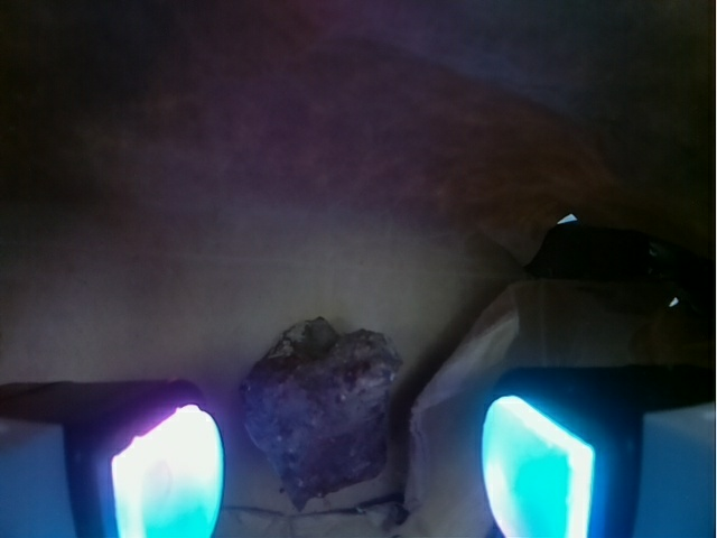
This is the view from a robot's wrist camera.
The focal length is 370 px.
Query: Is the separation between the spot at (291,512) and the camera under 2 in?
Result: no
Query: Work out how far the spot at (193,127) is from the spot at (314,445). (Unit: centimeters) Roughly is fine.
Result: Close to 7 cm.
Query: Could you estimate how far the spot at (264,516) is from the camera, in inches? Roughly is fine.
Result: Its depth is about 3 in.
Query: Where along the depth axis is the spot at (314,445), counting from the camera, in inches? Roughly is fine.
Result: I'd estimate 3 in.
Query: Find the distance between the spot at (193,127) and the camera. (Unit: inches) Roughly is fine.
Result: Estimated at 3 in.
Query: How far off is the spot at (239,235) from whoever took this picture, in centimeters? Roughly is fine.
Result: Around 9 cm.
